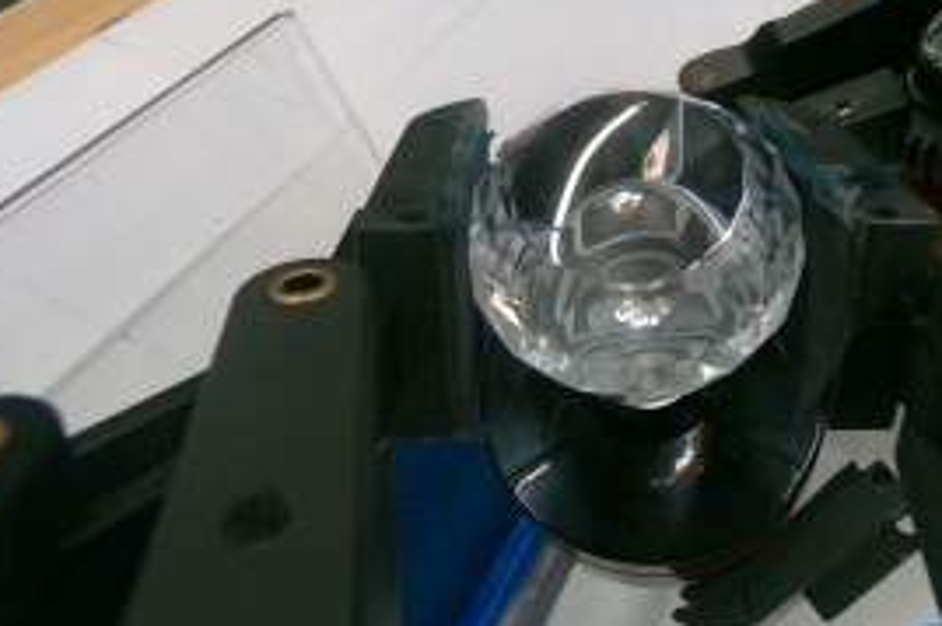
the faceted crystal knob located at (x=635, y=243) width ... 4.2cm
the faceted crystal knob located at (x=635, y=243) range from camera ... 9.4cm
